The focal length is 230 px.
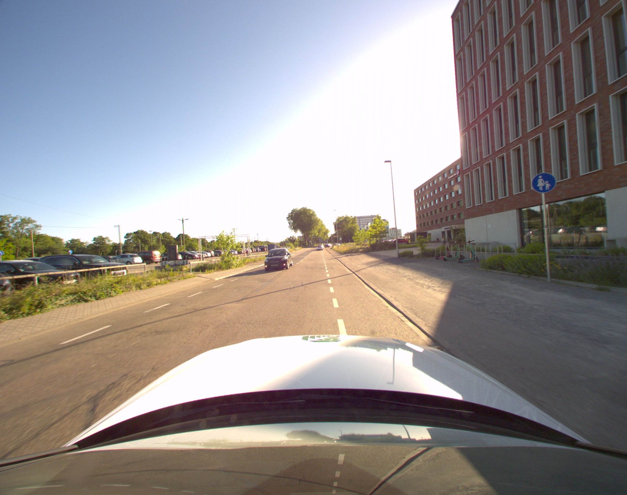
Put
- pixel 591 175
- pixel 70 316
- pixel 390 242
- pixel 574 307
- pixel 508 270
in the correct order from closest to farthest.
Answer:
pixel 574 307
pixel 70 316
pixel 508 270
pixel 591 175
pixel 390 242

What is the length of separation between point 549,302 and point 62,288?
13.8m

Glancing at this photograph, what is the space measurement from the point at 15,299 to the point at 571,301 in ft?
46.6

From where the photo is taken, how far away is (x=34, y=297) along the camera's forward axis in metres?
6.91

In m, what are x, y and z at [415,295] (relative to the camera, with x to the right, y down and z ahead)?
(2.71, 1.36, 6.50)

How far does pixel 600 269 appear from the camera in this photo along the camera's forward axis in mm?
6081

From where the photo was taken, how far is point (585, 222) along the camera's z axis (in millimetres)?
18540

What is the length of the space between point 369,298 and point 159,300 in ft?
22.1

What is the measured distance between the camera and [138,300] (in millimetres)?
7961

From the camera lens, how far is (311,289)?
790cm

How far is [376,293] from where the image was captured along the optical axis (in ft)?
24.8

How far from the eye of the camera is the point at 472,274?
8731 millimetres

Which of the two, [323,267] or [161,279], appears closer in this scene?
[161,279]

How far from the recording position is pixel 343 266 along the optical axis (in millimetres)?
16020

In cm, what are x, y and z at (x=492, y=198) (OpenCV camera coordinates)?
(1322, -357, 1778)

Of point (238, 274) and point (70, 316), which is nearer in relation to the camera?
point (70, 316)

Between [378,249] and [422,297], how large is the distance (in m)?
30.4

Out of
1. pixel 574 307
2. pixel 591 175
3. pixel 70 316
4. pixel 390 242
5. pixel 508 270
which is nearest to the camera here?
pixel 574 307

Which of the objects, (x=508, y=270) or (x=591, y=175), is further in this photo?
(x=591, y=175)

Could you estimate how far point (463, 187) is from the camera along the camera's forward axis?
68.7ft

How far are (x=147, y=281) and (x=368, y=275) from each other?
10.5m

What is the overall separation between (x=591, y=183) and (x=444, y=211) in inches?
2382

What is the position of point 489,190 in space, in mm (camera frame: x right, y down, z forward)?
(13058, -4201, 17826)
